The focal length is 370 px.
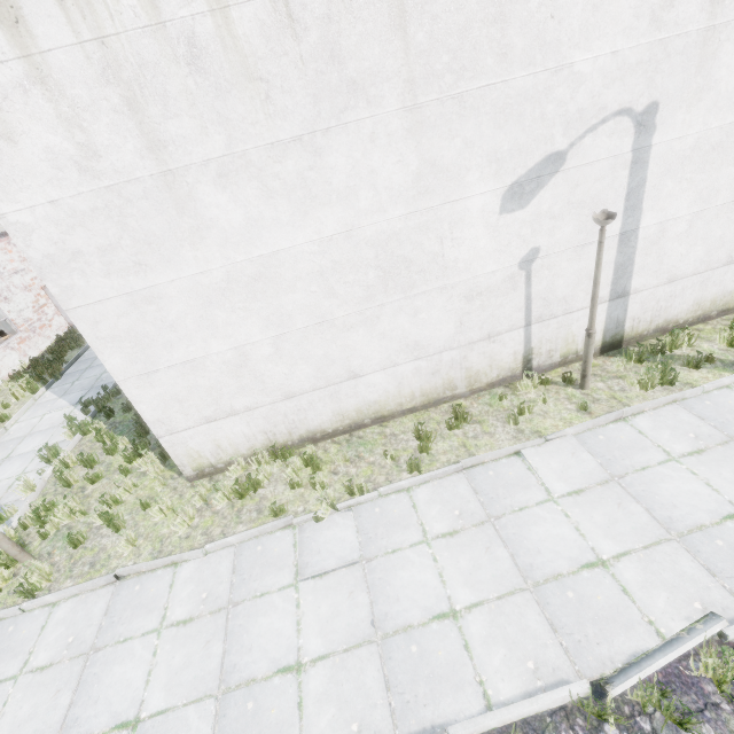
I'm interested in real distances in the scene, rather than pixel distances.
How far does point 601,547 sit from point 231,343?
20.5 feet

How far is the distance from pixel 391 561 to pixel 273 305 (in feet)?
14.2

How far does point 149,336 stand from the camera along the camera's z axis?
19.5 ft

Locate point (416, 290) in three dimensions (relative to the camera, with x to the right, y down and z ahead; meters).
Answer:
(0.88, -1.34, 6.45)

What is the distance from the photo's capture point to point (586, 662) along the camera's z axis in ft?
12.8

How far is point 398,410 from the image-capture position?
25.3ft

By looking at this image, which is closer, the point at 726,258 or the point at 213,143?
the point at 213,143

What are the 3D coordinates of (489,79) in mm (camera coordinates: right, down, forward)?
(1698, -3994, 5102)

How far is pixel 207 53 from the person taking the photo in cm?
440

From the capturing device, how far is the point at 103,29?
13.6 ft

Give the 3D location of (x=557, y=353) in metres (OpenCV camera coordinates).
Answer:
(4.06, -0.28, 7.80)

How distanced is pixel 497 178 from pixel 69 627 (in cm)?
952

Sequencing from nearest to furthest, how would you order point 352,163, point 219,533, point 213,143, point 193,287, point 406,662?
point 406,662, point 213,143, point 352,163, point 193,287, point 219,533

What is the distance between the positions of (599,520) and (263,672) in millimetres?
4829

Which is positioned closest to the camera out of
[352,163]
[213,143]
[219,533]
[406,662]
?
[406,662]

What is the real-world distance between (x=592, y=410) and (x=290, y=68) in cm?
721

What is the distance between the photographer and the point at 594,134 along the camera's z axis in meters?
5.74

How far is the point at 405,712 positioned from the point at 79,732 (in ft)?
13.0

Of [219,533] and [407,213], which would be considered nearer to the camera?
[407,213]

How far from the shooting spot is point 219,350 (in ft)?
20.6

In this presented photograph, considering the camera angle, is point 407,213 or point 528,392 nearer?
point 407,213

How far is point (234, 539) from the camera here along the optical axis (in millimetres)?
6051

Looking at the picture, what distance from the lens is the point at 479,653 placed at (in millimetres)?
4184
